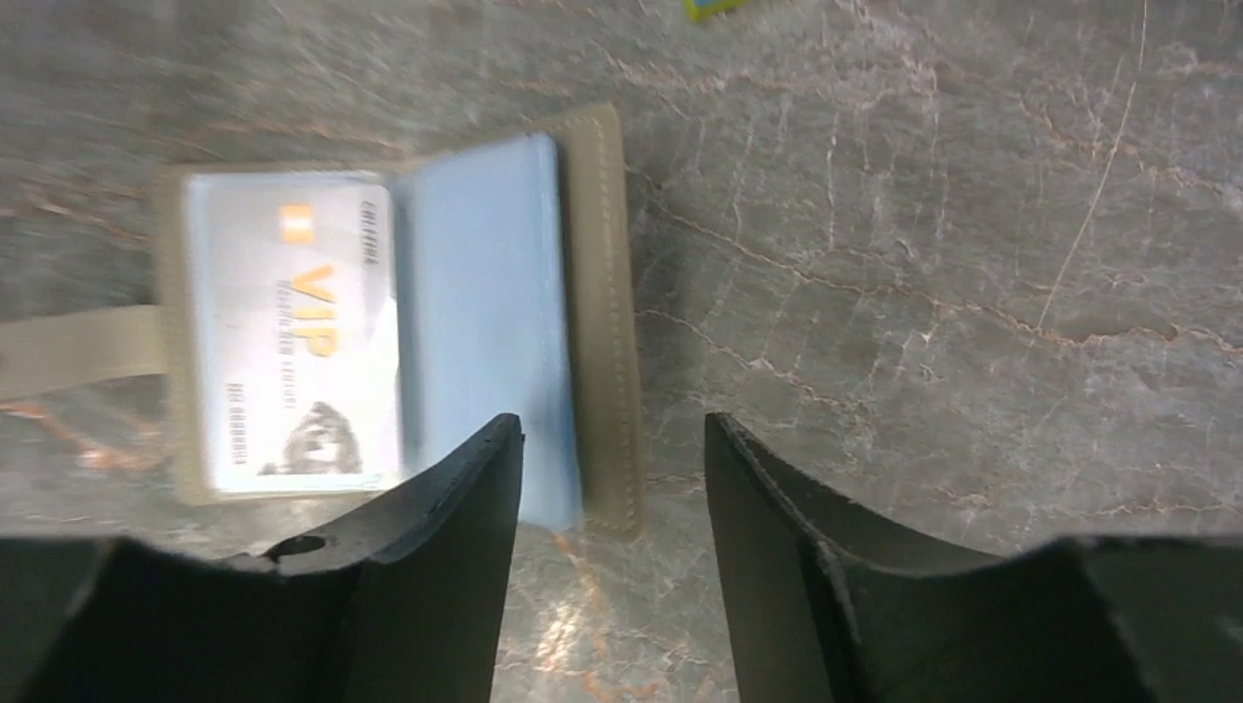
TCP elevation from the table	5.2cm.
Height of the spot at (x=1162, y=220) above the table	0.0cm.
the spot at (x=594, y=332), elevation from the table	4.2cm.
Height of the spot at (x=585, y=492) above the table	4.0cm.
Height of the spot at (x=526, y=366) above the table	3.7cm.
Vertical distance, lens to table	20.0cm.
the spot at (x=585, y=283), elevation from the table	4.1cm.
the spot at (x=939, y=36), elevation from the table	0.0cm.
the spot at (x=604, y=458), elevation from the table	4.2cm.
